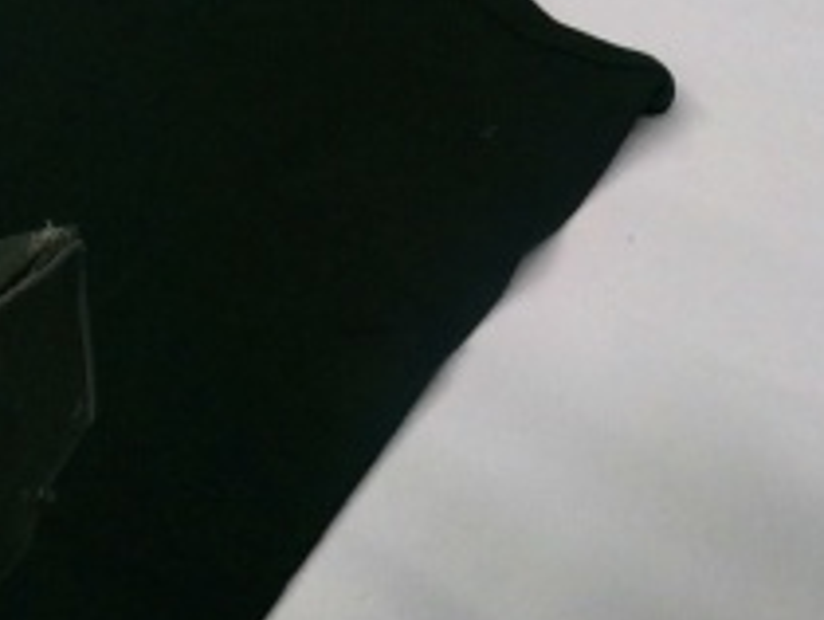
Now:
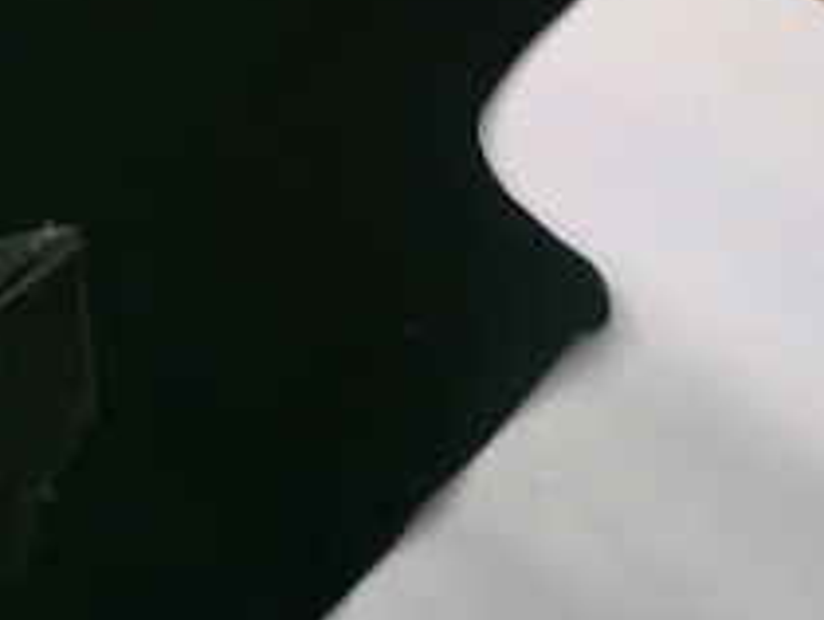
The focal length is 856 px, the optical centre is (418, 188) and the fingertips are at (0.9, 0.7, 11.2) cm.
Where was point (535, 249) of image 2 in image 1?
[592, 51]
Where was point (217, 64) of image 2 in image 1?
out of view
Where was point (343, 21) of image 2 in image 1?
out of view
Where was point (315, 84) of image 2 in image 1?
out of view
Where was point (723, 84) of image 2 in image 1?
out of view
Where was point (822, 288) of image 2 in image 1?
out of view
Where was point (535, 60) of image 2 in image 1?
out of view
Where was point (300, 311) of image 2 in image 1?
[375, 131]
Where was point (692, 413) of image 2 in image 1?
[772, 160]
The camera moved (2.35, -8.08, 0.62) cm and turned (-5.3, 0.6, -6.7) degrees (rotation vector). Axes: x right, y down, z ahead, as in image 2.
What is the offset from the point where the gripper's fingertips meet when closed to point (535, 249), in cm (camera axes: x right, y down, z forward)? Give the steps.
In image 1: (592, 51)
Lens distortion: small
Corrected for the turn = (592, 51) rotated by (5.3, -0.6, 6.7) degrees = (605, -10)
Shift in y = -10 - 249 = -259 px
Pixels from centre = -10 - 188 = -198 px
Depth = (focal length * move down - pixels from centre * move ahead) / shift = (856 * (-8.08) - (-198) * 0.62) / (-259) = (-6916.48 - (-122.76)) / (-259) = -6793.72 / (-259) = 26.2 cm
Right of the camera = (x - centre x) * depth / focal length = (535 - 418) * 26.2 / 856 = 3.6 cm
Down from the camera = (y - centre y) * depth / focal length = (249 - 188) * 26.2 / 856 = 1.9 cm
From the fingertips = (right, down, depth) - fingertips = (3.6, 1.9, 26.2) - (0.9, 0.7, 11.2) = (2.7, 1.2, 15.0) cm
Between the fingers? no
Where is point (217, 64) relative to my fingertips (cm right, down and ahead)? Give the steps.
In image 1: out of view, so can't triangulate
Depth ~ 33.3 cm
Right of the camera = (x - centre x) * depth / focal length = (217 - 418) * 33.3 / 856 = -7.8 cm
Down from the camera = (y - centre y) * depth / focal length = (64 - 188) * 33.3 / 856 = -4.8 cm
From the fingertips = (right, down, depth) - fingertips = (-7.8, -4.8, 33.3) - (0.9, 0.7, 11.2) = (-8.7, -5.5, 22.1) cm
Between the fingers? no
